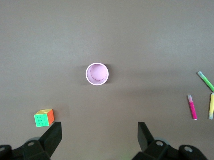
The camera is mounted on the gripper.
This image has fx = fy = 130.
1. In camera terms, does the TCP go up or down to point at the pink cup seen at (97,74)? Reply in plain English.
Move up in the image.
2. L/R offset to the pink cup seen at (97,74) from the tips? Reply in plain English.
Something like 3.9 cm to the left.
